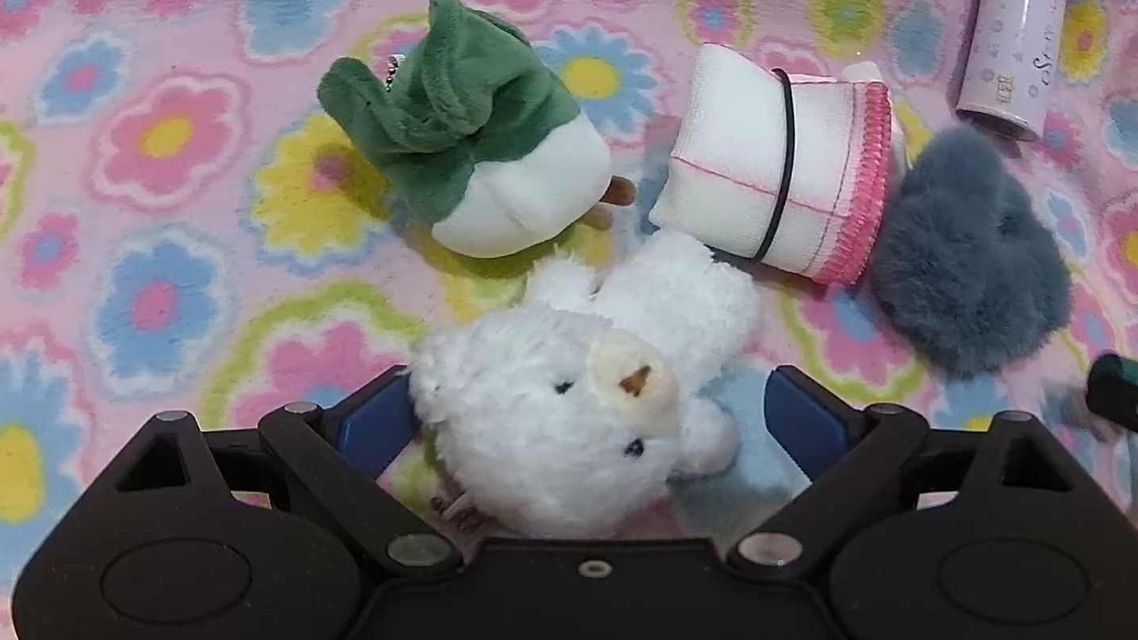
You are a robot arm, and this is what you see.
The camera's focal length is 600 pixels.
If a scanner swept across the photo starting from its left edge, which would it reach first, the lilac bottle near <1011, 69> or the white plush bear near <562, 408>?

the white plush bear

A gripper starting at the camera moves straight at a fixed speed. Which of the white plush bear near <562, 408> or the lilac bottle near <1011, 69> takes less time to reach?

the white plush bear

Splitting the image with a vertical line between the green-and-white plush near <487, 145> and the lilac bottle near <1011, 69>, is the lilac bottle near <1011, 69> in the right or left part?

right

If the camera's view of one object were obstructed by the other after lining them up, which would be doing the obstructing, the green-and-white plush near <487, 145> or the lilac bottle near <1011, 69>?

the green-and-white plush

Trimming the image upward from its lower edge, which of the white plush bear near <562, 408> or the green-and-white plush near <487, 145> is the last to be trimmed off?

the green-and-white plush

